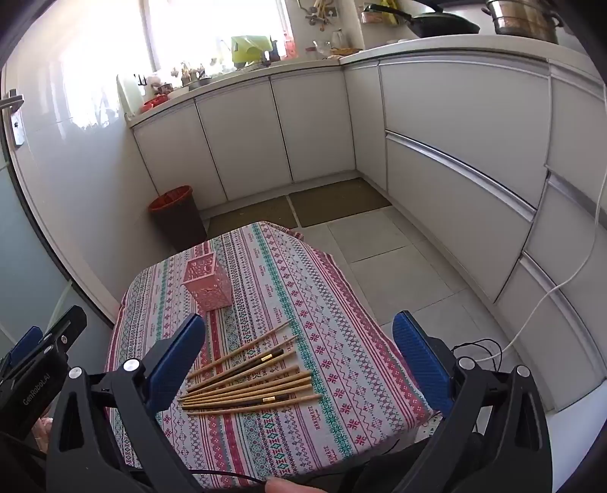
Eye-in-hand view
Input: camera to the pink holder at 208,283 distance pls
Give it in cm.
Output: 43.7 centimeters
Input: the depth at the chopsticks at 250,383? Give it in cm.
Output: 34.2 centimeters
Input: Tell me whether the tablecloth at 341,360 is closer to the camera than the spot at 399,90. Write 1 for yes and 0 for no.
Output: 1
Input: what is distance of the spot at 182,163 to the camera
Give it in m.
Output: 1.123 meters
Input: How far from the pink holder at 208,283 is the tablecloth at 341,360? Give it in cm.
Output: 28.8 centimeters
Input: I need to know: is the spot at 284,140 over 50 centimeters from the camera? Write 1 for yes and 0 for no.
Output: 1
